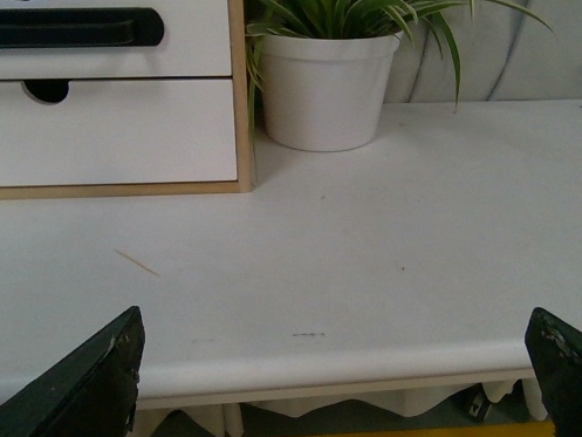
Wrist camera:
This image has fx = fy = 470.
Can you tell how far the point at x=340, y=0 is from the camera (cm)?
47.5
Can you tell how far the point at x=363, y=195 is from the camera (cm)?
47.6
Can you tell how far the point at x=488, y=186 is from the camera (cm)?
49.1
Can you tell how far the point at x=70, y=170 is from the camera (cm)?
44.4
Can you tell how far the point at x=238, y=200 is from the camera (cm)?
46.2
